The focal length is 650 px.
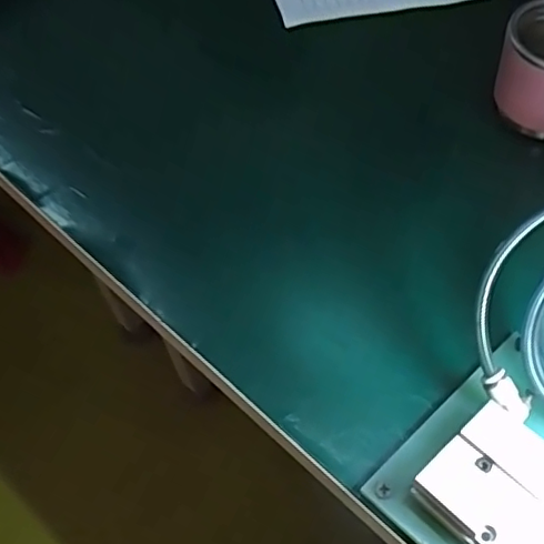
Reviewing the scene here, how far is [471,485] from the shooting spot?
0.852 ft

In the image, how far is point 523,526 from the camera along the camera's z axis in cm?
24.8

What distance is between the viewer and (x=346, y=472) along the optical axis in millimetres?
292

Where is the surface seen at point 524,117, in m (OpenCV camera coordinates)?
(0.161, -0.096, 0.418)

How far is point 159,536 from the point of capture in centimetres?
92.8

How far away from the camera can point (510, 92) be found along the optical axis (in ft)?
1.37

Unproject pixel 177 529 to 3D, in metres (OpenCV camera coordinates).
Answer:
(-0.139, 0.379, 0.927)

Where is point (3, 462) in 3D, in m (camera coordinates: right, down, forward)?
(-0.582, 0.422, 1.442)

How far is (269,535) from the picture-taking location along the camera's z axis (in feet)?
2.97

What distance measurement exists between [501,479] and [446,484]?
25 millimetres

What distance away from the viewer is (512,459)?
0.873 feet

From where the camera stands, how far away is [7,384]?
1.43 meters

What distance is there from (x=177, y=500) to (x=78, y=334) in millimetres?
677

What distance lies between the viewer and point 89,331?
154.1cm

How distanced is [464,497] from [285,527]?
712mm
